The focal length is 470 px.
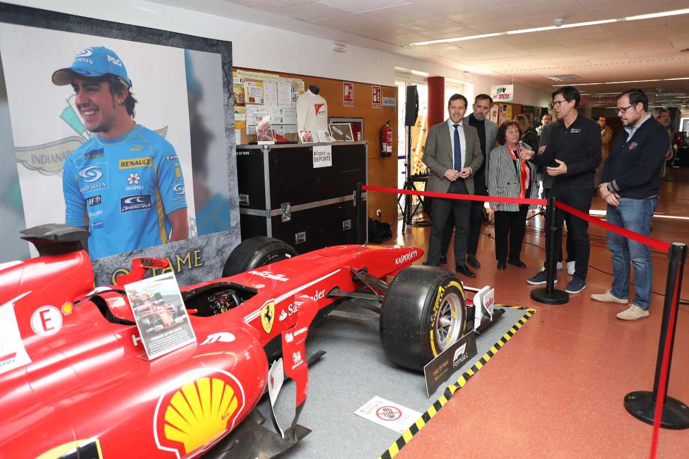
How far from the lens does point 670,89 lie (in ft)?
56.9

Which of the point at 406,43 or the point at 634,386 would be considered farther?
the point at 406,43

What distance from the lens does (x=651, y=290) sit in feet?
11.7

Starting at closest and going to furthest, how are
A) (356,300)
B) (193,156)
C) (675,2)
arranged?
(356,300)
(193,156)
(675,2)

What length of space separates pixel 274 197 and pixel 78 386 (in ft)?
10.2

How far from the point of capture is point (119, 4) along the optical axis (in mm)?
4188

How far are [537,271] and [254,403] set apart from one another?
3846 mm

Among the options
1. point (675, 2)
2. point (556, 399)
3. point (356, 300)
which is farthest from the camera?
point (675, 2)

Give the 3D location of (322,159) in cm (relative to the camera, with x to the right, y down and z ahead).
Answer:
(-23, -75, 507)

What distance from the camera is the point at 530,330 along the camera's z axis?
340cm

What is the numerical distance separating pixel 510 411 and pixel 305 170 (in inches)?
125

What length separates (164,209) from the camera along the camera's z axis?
156 inches

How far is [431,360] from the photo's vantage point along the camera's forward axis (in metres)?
2.55

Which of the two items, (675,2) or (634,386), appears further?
(675,2)

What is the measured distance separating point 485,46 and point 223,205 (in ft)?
18.4

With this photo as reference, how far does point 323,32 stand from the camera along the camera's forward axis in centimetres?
618

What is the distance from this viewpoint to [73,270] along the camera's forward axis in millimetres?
1773

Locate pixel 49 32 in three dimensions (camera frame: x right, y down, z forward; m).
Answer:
(-1.96, -1.31, 3.13)

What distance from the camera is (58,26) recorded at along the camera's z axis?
317 centimetres

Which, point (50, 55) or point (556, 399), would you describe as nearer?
point (556, 399)

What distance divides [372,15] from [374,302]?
3.75 meters

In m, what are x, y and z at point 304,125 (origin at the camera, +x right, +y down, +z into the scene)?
(-0.51, -1.34, 6.07)

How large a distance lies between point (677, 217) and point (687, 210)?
1037 mm
